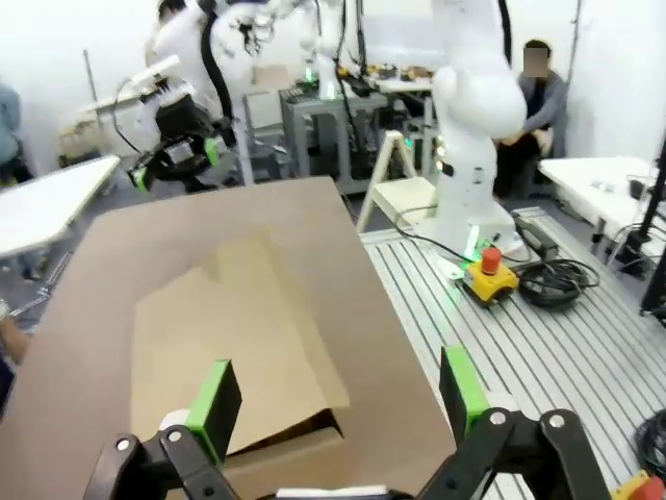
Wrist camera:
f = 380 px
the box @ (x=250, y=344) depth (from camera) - 1.1 ft.
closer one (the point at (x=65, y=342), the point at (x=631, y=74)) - The point at (x=65, y=342).
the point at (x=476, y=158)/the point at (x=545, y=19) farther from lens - The point at (x=545, y=19).
